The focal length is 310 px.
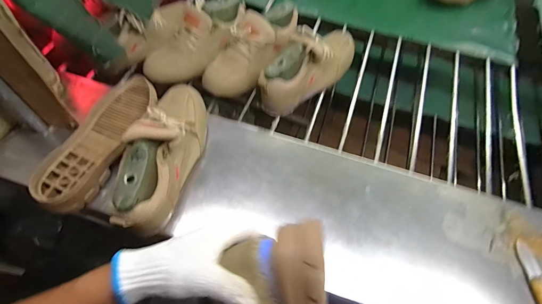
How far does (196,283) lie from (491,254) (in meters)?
0.451

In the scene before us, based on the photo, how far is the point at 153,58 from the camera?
0.631m

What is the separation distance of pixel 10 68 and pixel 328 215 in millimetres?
536

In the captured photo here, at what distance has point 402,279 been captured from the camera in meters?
0.466

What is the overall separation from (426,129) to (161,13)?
87.8 centimetres

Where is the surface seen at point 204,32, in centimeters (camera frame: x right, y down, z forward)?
(-13.8, -24.8, 64.7)

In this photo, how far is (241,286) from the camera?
1.021ft

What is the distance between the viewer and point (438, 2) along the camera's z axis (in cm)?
84.7

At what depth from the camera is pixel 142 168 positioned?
418 millimetres

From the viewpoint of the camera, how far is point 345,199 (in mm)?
523

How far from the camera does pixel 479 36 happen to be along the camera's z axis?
797 mm

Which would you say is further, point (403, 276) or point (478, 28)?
point (478, 28)

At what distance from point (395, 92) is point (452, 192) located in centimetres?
57.6

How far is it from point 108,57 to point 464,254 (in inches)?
29.01

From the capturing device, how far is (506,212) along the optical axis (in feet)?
1.691

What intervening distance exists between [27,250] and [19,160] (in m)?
0.389

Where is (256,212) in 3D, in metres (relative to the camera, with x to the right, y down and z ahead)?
(-0.023, 0.098, 0.503)

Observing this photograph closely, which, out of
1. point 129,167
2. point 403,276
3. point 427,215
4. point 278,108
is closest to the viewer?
point 129,167

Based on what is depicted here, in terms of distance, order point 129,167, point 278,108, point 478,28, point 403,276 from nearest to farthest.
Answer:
point 129,167 → point 403,276 → point 278,108 → point 478,28

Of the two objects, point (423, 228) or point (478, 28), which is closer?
point (423, 228)

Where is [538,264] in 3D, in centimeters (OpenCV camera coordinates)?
(40.4, 17.1, 47.1)

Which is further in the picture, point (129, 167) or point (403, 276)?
point (403, 276)

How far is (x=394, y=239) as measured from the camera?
491mm
